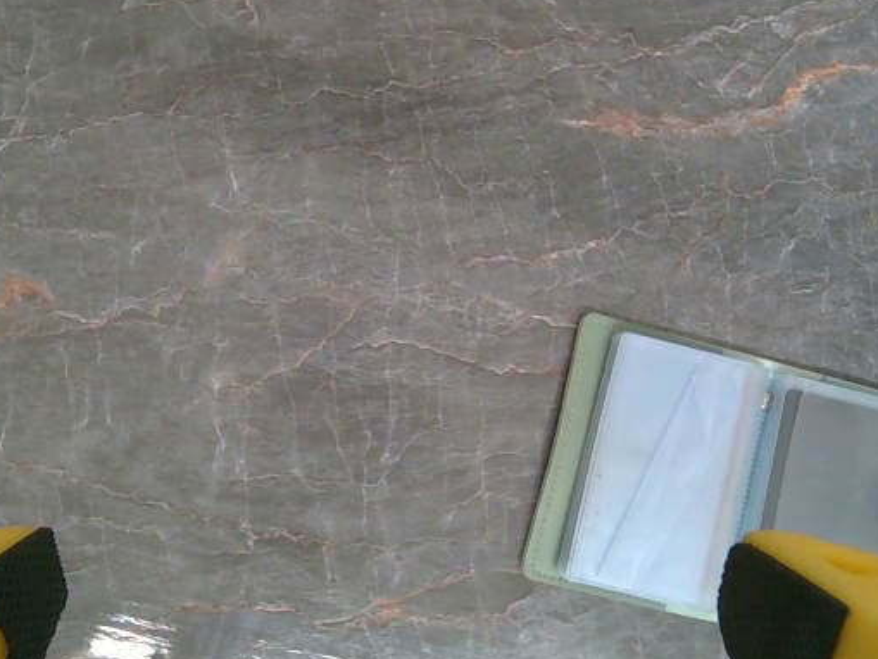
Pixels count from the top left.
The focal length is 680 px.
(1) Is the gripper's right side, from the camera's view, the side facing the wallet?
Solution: Yes.
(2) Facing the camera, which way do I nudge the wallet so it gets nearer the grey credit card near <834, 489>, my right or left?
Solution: Left.
